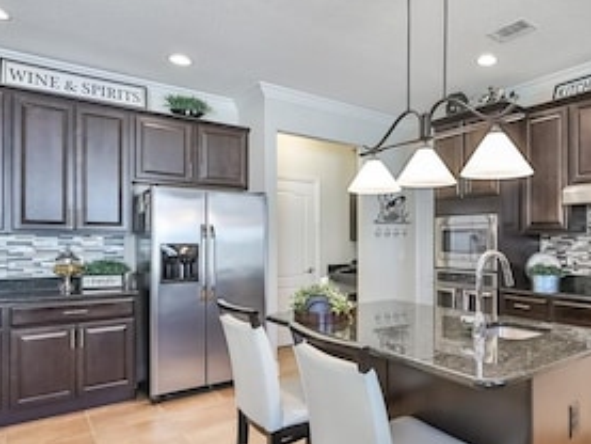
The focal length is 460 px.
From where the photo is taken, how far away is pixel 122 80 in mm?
4805

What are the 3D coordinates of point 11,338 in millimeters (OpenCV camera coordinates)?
(-1805, 820, 3918)

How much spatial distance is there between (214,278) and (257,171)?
1123 mm

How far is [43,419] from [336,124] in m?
3.44

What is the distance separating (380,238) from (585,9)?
3.34m

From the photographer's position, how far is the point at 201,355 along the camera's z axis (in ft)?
14.0

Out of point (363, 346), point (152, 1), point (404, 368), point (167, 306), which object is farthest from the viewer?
point (167, 306)

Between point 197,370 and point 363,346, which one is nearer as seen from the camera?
point 363,346

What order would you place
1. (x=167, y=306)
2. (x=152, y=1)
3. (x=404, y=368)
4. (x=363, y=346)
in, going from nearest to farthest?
1. (x=363, y=346)
2. (x=404, y=368)
3. (x=152, y=1)
4. (x=167, y=306)

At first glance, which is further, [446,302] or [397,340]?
[446,302]

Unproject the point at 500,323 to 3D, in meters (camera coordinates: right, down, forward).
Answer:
(0.96, 0.48, 1.96)

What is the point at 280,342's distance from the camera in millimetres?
5475

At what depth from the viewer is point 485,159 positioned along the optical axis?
1840 millimetres

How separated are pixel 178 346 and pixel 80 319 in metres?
0.71

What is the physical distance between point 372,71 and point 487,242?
1802mm

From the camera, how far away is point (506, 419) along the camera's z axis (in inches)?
55.4

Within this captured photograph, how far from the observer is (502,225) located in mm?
3682

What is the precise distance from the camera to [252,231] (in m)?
4.46

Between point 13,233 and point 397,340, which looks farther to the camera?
point 13,233

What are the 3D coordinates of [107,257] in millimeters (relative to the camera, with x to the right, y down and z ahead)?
(-1498, 329, 4784)

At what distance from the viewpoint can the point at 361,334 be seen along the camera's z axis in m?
1.97

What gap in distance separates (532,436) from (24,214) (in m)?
4.00

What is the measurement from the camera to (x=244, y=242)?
14.5 feet
